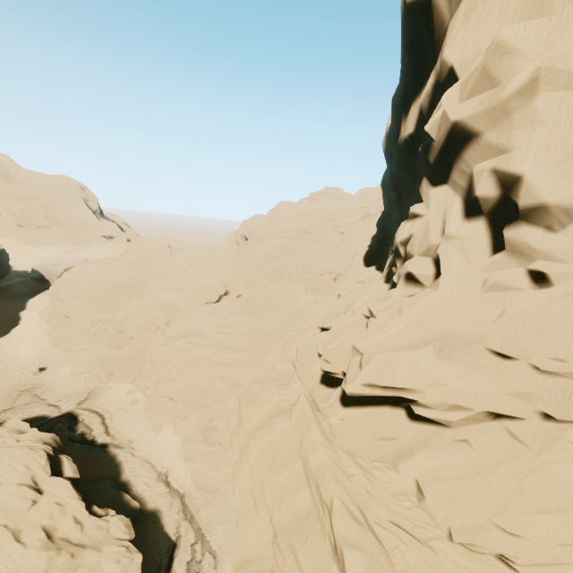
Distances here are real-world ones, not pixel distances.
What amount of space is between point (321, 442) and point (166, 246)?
45.1 m

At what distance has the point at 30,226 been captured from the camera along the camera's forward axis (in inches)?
3125

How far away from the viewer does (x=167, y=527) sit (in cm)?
2083

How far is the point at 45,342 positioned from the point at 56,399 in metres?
15.0

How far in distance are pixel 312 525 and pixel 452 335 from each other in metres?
6.22

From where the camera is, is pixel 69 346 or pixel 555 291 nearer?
pixel 555 291

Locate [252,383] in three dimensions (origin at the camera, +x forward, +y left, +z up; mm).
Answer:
(12789, 1499, -4336)

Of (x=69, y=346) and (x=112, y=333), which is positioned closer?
(x=112, y=333)

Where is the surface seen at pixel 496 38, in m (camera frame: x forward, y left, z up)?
(5.71, -4.19, 4.93)

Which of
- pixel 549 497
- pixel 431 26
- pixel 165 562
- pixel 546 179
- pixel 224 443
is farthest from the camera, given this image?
pixel 224 443

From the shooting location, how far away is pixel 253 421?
10.8 meters

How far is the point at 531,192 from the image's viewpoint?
614 centimetres

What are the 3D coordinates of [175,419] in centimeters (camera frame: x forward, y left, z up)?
(2884, 1113, -1339)

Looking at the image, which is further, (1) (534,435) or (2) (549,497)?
(1) (534,435)

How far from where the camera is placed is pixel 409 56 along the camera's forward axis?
27.6 feet

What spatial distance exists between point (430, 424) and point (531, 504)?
2.45 m

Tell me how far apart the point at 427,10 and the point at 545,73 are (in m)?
3.87

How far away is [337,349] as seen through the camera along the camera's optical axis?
31.1 ft

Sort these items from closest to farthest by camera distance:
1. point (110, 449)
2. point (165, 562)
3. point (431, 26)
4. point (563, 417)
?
point (563, 417)
point (431, 26)
point (165, 562)
point (110, 449)

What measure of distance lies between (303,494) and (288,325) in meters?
22.2

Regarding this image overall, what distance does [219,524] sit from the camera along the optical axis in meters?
21.0

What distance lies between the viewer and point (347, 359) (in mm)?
9297

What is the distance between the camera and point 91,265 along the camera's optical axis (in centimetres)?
4659
